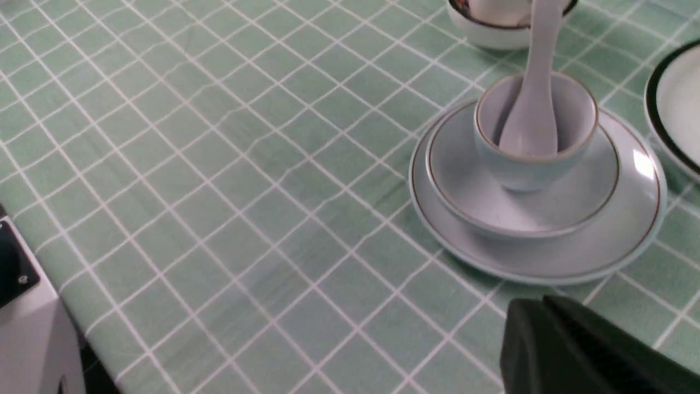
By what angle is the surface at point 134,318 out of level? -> 0°
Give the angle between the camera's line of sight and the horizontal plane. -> 57°
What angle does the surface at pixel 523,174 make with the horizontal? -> 78°
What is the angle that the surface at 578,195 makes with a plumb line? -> 45°
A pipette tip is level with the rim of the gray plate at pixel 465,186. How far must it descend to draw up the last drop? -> 1.4 inches
